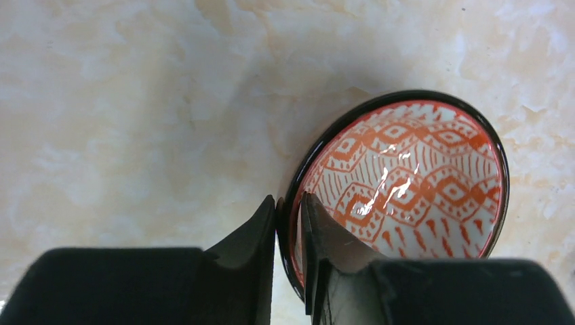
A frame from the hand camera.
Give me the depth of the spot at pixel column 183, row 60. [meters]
I'd say 0.161 meters.
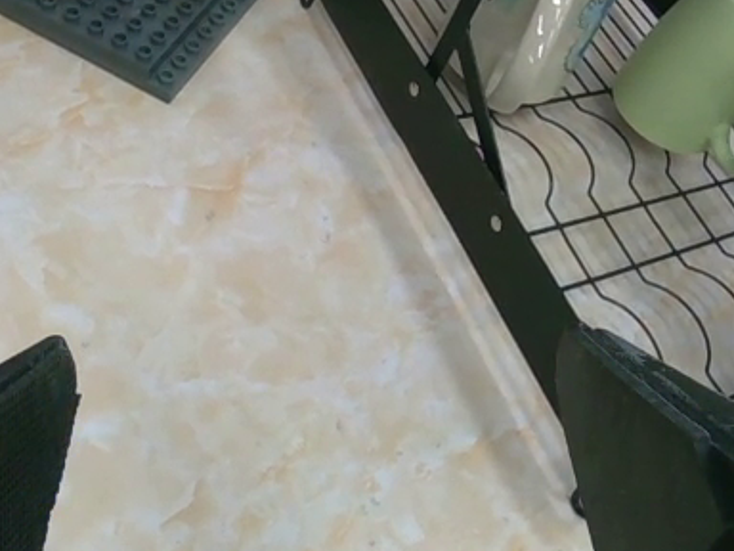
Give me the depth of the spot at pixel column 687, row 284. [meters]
I'd say 0.535 meters.
